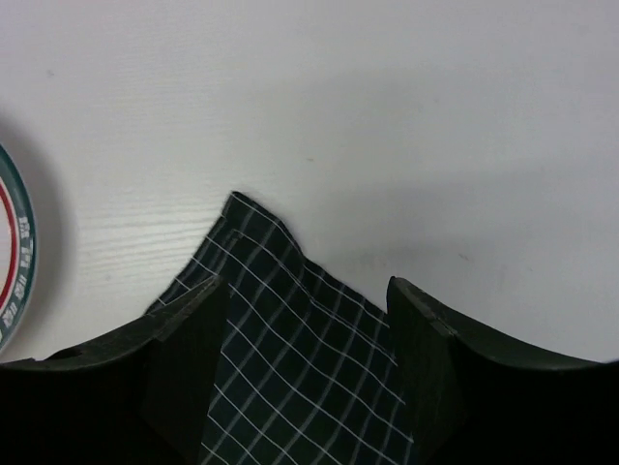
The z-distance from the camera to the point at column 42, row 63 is 24 cm.
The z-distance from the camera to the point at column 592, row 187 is 25 cm.
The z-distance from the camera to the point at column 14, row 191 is 22 cm.
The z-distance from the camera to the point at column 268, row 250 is 24 cm.
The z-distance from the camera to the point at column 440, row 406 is 9 cm.
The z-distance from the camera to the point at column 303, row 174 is 25 cm.
